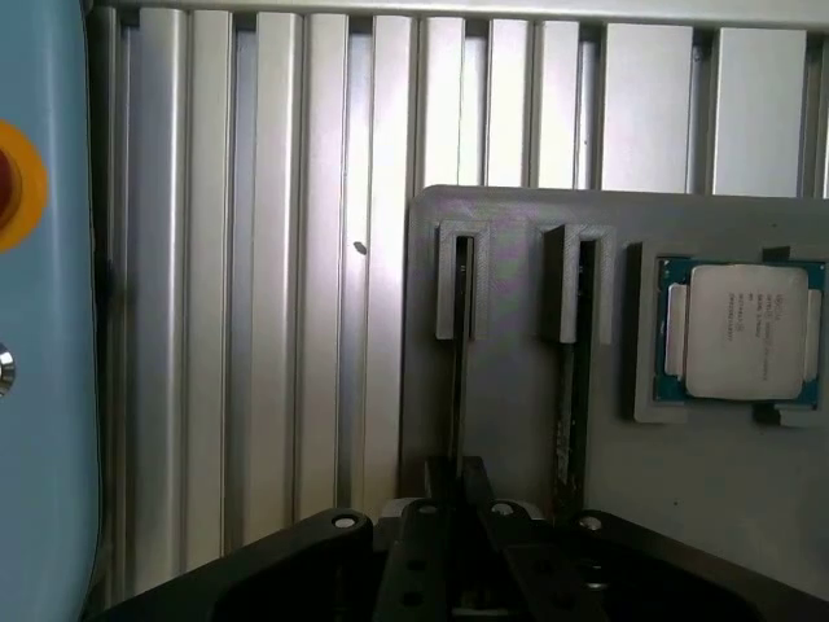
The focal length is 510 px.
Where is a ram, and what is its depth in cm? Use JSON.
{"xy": [457, 389], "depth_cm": 16.8}
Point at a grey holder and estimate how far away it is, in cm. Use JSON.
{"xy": [512, 414], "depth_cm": 17.3}
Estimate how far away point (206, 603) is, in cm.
7.4
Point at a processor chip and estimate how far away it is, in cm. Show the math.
Pixel: (737, 329)
Edges: (658, 328), (819, 334)
Apparent size = √((819 - 658)² + (334 - 328)²) = 161 px
Actual size ≈ 5.1 cm
Depth = focal length · actual size / apparent size = 510 · 5.1 / 161 = 16.2 cm
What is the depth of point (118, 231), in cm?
17.6
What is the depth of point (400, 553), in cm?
9.0
